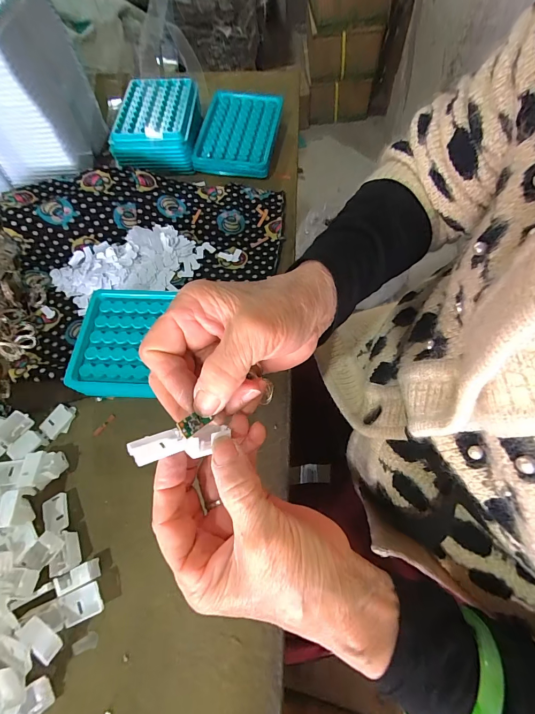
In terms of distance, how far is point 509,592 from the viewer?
9.78 inches

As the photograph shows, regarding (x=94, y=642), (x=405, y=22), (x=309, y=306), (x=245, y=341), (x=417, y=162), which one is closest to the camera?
(x=245, y=341)

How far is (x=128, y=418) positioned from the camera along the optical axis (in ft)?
0.987

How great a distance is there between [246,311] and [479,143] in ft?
0.678

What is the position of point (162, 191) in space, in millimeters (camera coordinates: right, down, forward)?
(-122, -194, 396)

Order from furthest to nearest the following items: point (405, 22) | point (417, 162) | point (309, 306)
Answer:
1. point (405, 22)
2. point (417, 162)
3. point (309, 306)

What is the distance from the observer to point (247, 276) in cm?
35.9

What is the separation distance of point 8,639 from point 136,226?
0.366 metres

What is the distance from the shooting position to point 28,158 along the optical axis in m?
0.383

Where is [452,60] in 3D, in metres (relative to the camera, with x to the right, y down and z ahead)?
(0.530, -0.847, 0.967)

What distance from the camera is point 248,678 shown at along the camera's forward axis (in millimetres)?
223

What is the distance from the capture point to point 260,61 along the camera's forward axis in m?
1.677

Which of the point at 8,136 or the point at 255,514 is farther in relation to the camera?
the point at 8,136

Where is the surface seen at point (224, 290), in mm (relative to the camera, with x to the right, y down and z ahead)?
(-24, -37, 190)

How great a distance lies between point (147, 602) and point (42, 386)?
20.4 cm

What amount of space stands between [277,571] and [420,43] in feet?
5.633

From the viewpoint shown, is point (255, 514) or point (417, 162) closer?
point (255, 514)

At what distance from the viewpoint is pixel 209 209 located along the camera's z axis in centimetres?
39.3

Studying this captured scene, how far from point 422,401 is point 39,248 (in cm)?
40.2

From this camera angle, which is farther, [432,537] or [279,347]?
[432,537]

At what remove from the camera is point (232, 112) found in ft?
1.495

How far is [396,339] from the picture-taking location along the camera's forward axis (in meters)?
0.341
